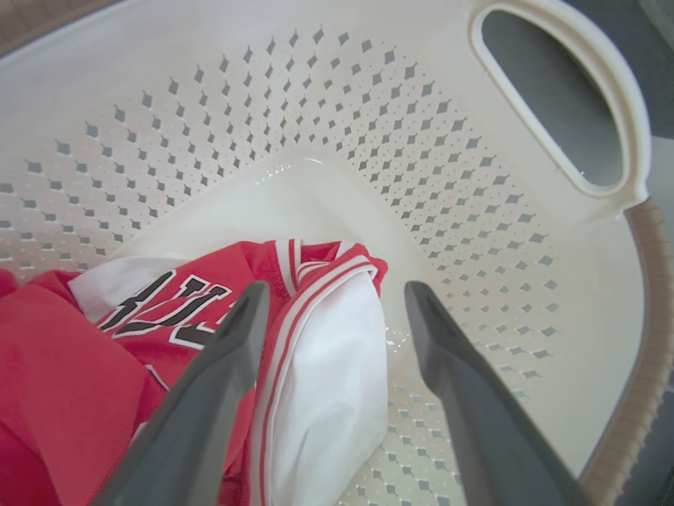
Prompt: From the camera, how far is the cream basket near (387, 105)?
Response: 18.1 cm

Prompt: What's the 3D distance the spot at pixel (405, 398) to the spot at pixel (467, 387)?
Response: 14.0 cm

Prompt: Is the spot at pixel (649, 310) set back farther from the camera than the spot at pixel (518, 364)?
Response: no

